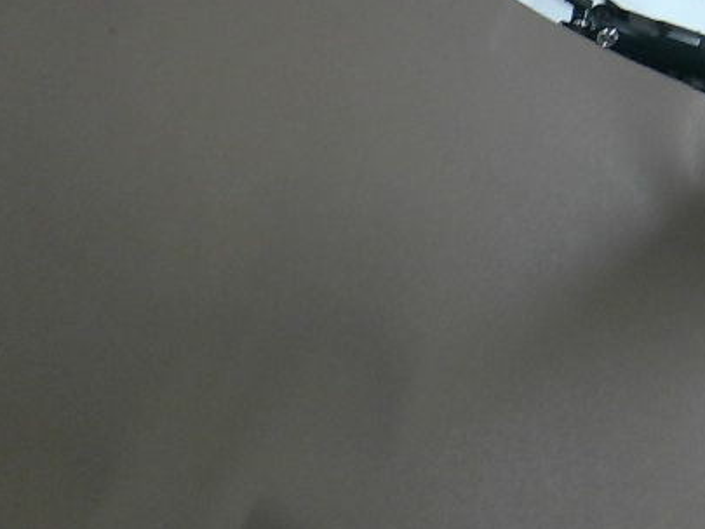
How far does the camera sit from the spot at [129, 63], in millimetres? From the viewpoint of this photo, the spot at [129, 63] is 267 mm away.
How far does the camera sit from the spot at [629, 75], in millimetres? From the viewpoint of this photo, the spot at [629, 75] is 340 mm away.
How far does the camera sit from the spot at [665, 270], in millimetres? From the viewpoint of this photo, the spot at [665, 270] is 305 mm away.
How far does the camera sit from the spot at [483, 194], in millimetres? From the viewpoint of this photo, the spot at [483, 194] is 292 mm away.
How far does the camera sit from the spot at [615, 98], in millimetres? From the viewpoint of this photo, the spot at [615, 98] is 332 mm away.
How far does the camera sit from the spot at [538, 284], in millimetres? From the viewpoint of this photo, the spot at [538, 284] is 284 mm away.
